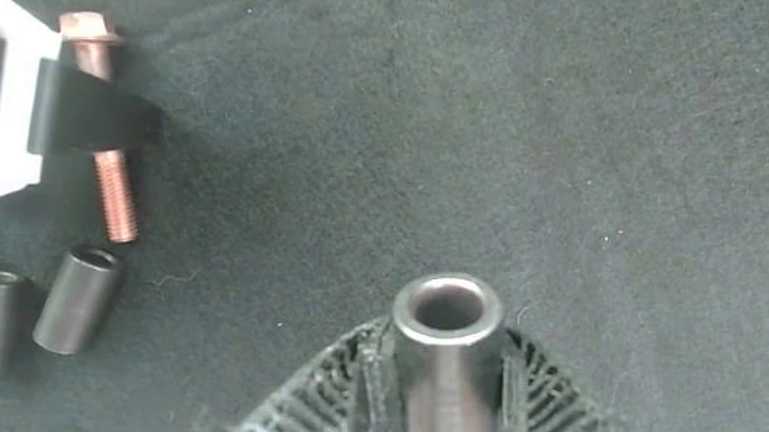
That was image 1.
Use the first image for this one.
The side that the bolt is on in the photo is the left.
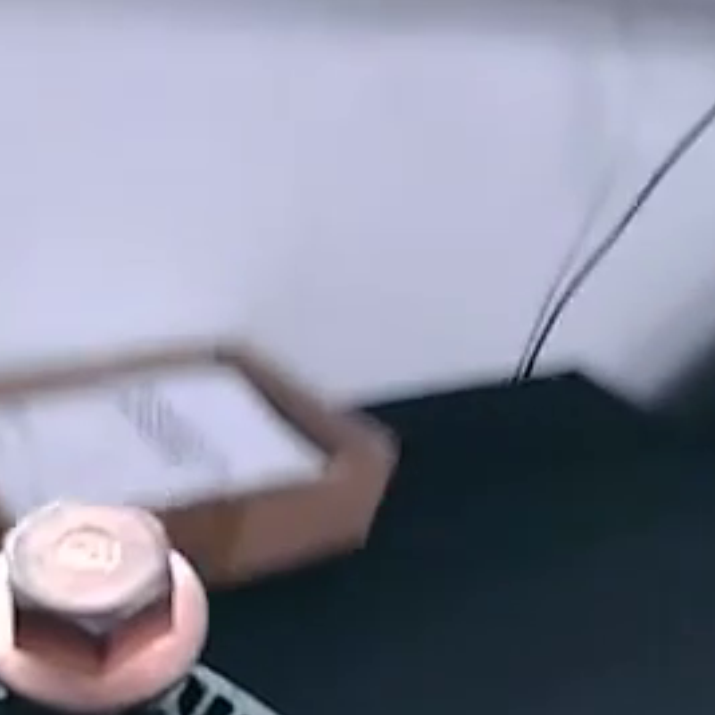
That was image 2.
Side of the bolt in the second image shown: left.
